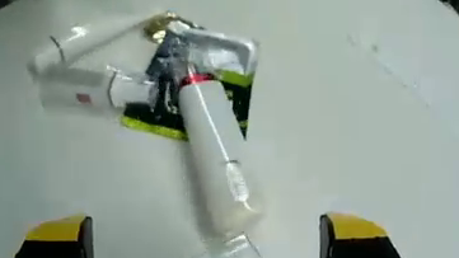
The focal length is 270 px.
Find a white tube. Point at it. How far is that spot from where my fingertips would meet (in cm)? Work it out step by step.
Where the fingertips would meet: at (227, 210), depth ≈ 12.8 cm
White tube: at (212, 127), depth ≈ 20.3 cm
Ahead = object depth − fingertip depth = 20.3 − 12.8 = 7.5 cm
Right of the fingertips ≈ -0.5 cm
Down from the fingertips ≈ -3.5 cm
Straight-line distance = √(ahead² + right² + down²) = √(7.5² + (-0.5)² + (-3.5)²) = 8.3 cm
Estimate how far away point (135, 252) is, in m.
0.175
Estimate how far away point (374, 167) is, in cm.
22.5
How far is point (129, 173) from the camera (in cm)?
21.7
